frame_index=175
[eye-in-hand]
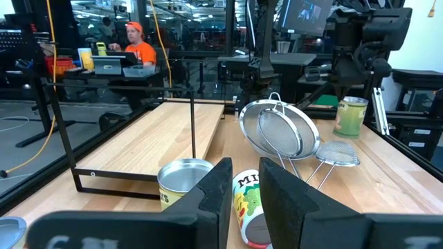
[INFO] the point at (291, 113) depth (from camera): 21 inches
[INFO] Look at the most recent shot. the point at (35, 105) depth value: 140 inches
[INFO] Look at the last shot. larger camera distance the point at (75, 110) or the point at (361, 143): the point at (75, 110)
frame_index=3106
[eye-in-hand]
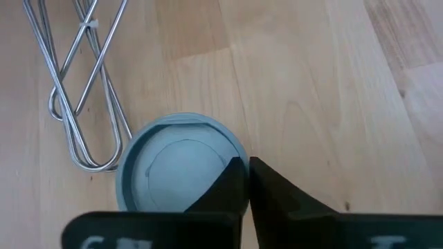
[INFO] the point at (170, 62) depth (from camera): 6 inches
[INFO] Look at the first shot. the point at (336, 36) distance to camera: 20 inches
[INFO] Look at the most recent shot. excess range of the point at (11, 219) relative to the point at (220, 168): 1 inch
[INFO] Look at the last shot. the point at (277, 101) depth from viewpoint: 6 inches
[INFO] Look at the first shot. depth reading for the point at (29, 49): 72 inches
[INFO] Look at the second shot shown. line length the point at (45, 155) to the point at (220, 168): 5 inches
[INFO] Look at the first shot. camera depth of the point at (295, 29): 40 inches
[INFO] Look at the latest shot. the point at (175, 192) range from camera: 4 inches
